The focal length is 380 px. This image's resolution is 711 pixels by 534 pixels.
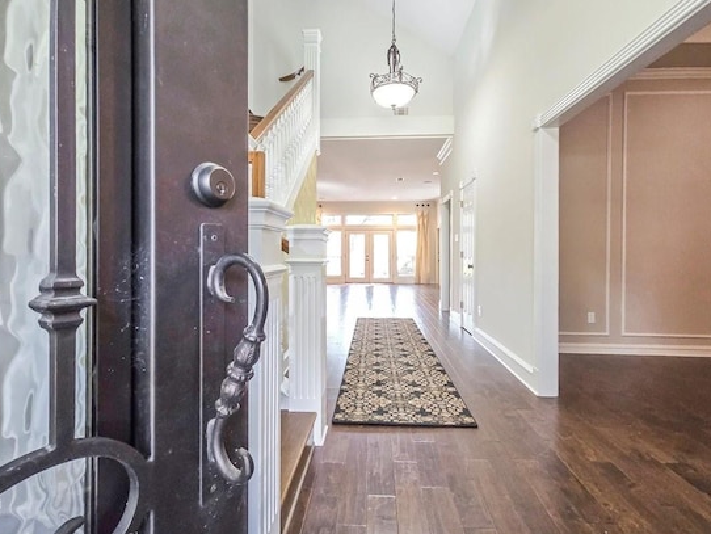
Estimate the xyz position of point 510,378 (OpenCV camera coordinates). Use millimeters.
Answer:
(1362, 979, 3346)

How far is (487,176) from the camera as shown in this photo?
4.39 meters

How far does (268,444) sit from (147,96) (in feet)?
3.13

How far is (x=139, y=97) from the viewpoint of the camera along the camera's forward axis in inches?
14.7

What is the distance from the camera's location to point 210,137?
425 millimetres

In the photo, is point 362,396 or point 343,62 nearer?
point 362,396

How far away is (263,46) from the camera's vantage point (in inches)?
239

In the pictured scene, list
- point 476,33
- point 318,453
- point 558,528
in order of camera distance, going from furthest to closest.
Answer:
point 476,33 > point 318,453 > point 558,528

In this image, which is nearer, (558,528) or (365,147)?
(558,528)

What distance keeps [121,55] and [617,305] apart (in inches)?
196

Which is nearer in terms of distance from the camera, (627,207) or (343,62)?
(627,207)

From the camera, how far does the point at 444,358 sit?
3.99 metres

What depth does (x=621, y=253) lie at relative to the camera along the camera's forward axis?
4201mm

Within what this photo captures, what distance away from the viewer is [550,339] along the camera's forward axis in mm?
2942

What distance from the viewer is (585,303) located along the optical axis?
4.25 meters

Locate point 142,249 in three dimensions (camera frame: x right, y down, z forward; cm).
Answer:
(-21, -2, 37)

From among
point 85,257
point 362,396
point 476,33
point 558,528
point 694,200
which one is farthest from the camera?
point 476,33

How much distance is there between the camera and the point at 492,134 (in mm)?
4189

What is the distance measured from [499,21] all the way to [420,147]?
302 centimetres

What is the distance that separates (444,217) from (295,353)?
619 centimetres

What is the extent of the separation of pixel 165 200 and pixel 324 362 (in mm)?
2033

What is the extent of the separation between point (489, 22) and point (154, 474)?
17.1ft

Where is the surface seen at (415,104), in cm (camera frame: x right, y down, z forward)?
(98, -265, 631)
